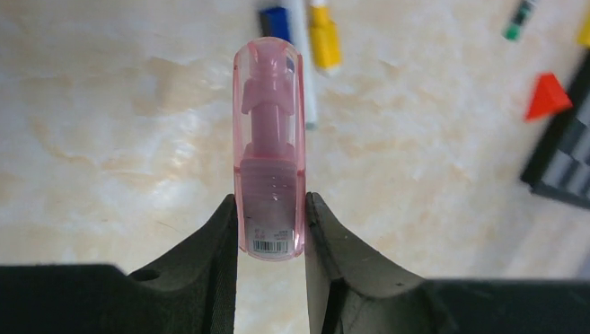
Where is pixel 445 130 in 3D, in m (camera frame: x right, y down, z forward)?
(0.125, -0.031, 0.329)

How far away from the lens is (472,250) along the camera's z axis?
447 millimetres

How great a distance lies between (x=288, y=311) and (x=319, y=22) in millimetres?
221

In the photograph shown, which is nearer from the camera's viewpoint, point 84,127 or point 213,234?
point 213,234

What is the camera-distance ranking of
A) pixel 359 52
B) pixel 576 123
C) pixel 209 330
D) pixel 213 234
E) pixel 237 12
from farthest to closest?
pixel 576 123
pixel 359 52
pixel 237 12
pixel 213 234
pixel 209 330

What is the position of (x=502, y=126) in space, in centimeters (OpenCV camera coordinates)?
(19.6, -3.9, 37.5)

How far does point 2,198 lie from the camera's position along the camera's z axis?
0.556 feet

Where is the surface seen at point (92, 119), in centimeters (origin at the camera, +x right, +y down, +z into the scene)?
(-9.6, -2.2, 17.7)

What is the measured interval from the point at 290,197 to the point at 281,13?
0.360 ft

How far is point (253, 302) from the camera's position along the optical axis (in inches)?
11.33

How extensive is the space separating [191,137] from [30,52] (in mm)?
84

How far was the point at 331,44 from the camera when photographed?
218 mm

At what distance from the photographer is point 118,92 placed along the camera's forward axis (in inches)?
7.02

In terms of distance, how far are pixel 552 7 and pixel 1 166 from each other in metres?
0.420

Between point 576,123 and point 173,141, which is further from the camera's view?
point 576,123

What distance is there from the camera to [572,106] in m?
0.402

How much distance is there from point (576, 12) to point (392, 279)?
41.1 cm

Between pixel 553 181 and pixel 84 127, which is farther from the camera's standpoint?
pixel 553 181

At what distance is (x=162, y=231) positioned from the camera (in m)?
0.222

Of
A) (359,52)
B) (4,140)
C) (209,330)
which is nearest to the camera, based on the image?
(209,330)

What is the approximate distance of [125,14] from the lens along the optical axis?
166 millimetres

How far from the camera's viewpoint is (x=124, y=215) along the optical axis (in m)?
0.205

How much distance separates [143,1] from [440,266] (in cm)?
38.1
